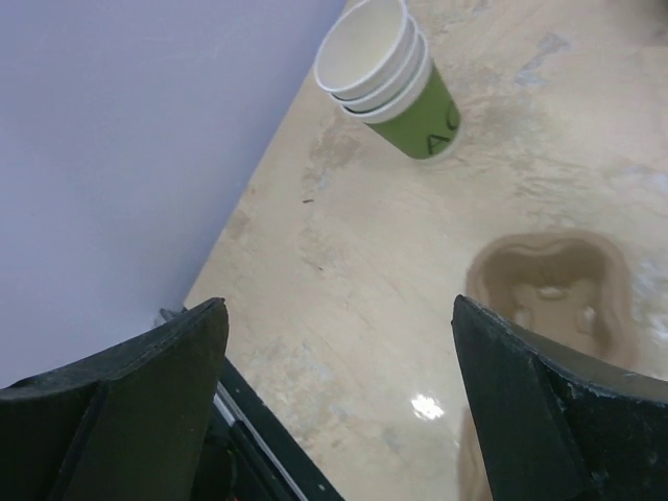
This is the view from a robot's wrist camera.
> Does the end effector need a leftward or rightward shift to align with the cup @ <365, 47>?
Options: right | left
right
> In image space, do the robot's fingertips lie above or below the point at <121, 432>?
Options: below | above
above
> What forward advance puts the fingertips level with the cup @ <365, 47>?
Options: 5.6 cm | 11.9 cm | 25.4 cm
25.4 cm
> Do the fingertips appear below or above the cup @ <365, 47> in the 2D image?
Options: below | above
below
